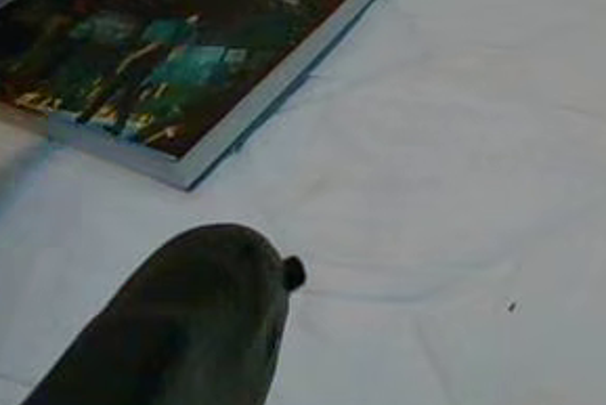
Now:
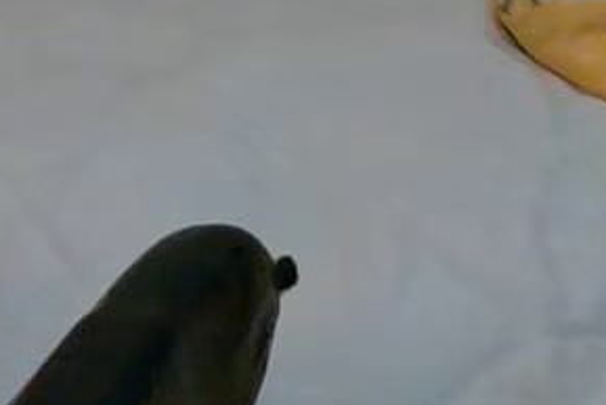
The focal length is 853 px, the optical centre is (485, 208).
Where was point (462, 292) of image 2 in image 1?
out of view
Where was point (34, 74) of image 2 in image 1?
out of view
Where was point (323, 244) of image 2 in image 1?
out of view
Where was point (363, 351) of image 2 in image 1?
out of view
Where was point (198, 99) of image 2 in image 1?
out of view
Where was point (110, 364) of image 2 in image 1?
on the gripper
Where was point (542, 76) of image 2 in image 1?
out of view
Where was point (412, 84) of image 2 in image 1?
out of view
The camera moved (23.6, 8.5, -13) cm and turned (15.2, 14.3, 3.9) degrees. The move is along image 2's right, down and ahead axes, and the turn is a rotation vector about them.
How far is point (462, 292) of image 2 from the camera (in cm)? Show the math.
Same point in image 1: out of view, so can't triangulate
Depth ≈ 35.7 cm
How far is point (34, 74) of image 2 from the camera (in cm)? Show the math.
Same point in image 1: out of view, so can't triangulate
Depth ≈ 49.1 cm
